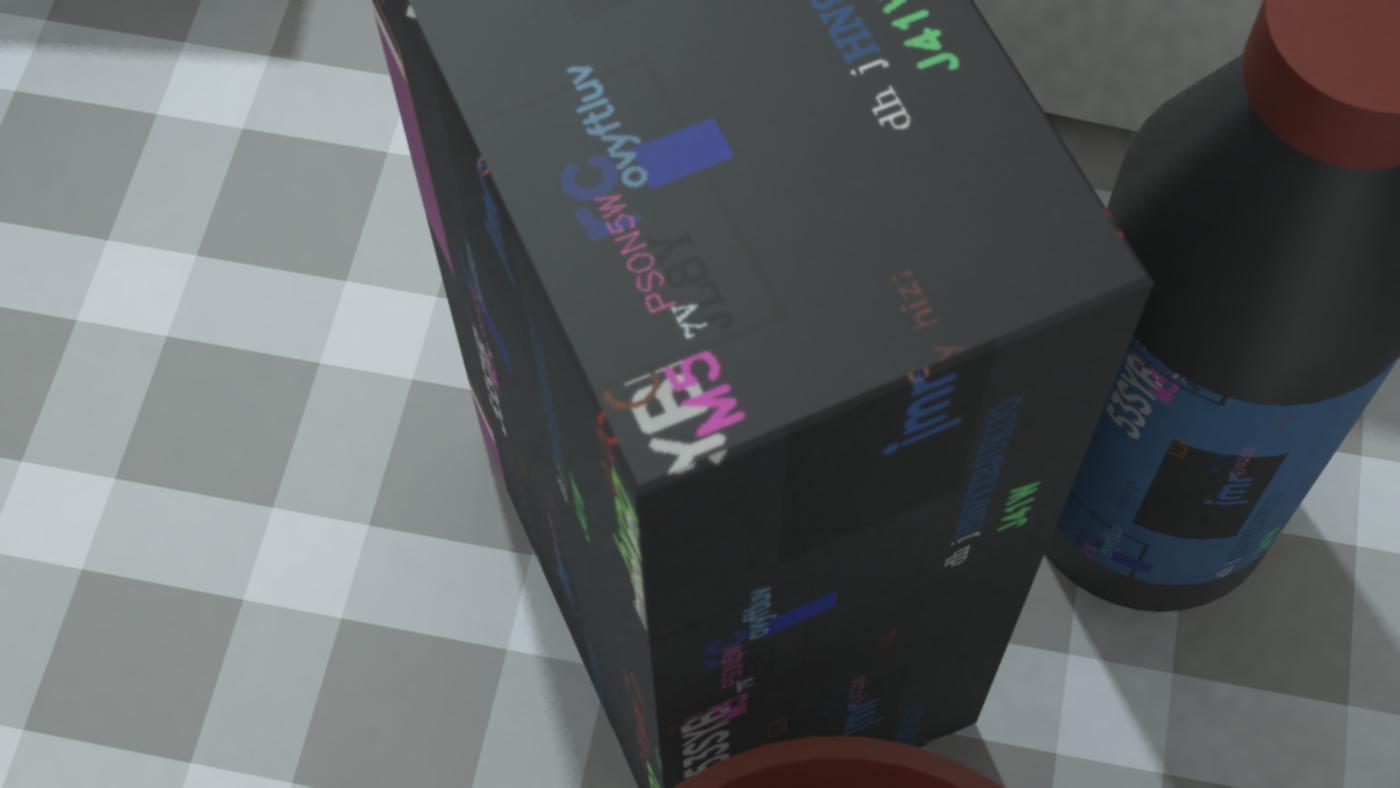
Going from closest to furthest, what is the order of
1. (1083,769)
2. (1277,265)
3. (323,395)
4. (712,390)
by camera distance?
(712,390)
(1277,265)
(1083,769)
(323,395)

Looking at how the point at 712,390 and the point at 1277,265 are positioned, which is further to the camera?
the point at 1277,265

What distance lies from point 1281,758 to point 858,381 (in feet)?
0.633

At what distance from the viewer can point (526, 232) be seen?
22.1 cm

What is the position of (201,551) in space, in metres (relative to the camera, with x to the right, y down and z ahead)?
(-0.100, 0.031, 0.387)

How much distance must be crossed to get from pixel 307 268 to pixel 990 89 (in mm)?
221

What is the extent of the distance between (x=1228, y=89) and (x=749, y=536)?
10.1cm

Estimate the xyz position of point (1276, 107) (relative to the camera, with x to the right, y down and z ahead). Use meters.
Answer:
(0.077, -0.038, 0.257)

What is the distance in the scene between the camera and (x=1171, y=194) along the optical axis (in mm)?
283

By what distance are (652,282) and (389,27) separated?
67 mm

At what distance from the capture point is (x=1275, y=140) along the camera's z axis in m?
0.264

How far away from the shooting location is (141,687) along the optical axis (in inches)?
14.74

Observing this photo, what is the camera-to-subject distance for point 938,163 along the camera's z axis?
8.85 inches

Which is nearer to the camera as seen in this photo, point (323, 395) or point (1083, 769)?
point (1083, 769)

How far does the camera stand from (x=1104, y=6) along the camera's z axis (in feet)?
1.279

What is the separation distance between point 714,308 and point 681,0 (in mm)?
43

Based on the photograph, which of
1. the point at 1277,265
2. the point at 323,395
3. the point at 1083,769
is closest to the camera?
the point at 1277,265

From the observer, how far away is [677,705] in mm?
277

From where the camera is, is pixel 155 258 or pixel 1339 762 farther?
pixel 155 258

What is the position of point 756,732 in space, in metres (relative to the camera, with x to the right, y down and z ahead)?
(0.009, 0.054, 0.308)

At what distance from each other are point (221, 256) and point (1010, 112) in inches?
9.27

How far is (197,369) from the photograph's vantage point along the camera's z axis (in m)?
0.405

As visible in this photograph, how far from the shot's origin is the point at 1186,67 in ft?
1.311
